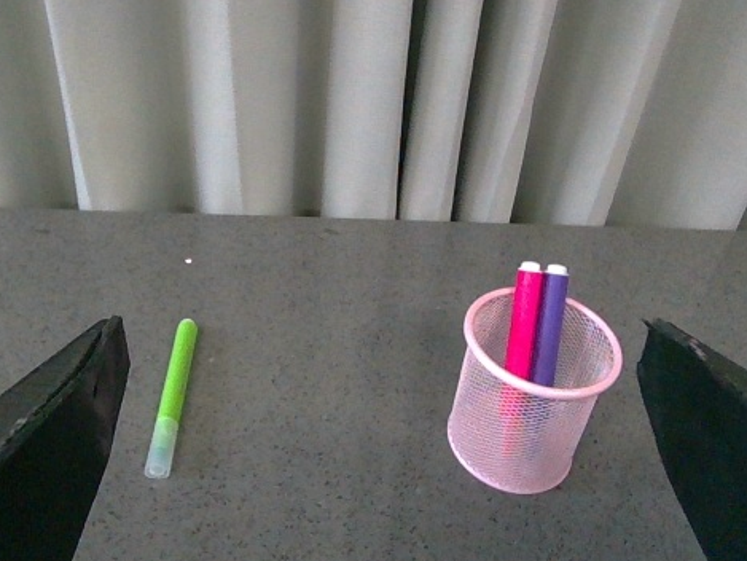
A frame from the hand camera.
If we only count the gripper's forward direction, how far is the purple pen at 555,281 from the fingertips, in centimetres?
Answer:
21.6
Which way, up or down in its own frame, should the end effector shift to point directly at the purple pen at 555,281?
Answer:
down
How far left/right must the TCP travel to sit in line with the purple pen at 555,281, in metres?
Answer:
0.126 right
